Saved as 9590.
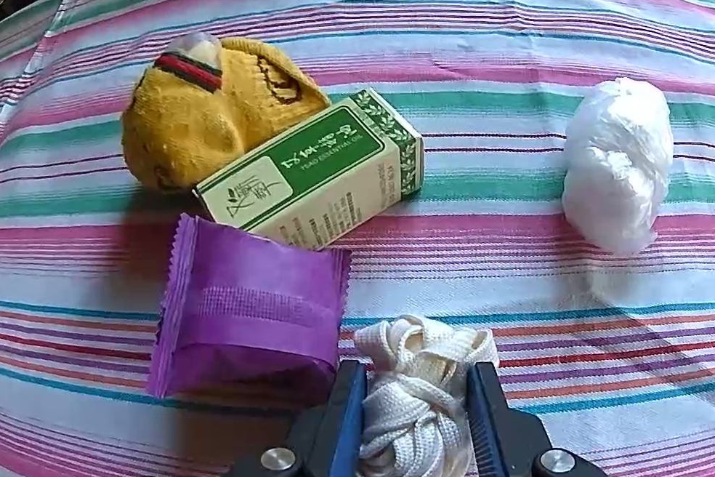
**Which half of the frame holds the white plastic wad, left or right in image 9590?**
Right.

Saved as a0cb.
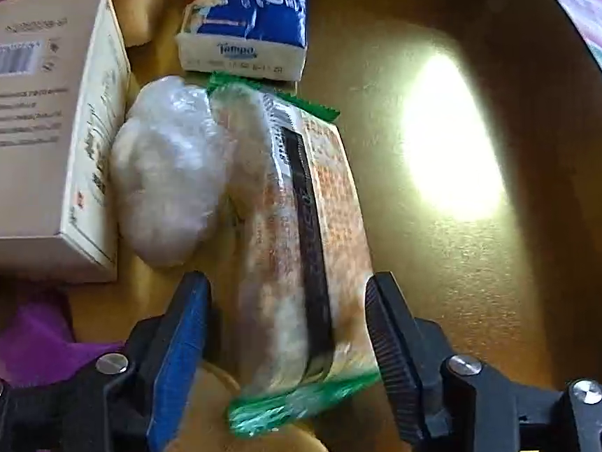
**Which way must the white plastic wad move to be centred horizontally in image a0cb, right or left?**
Right.

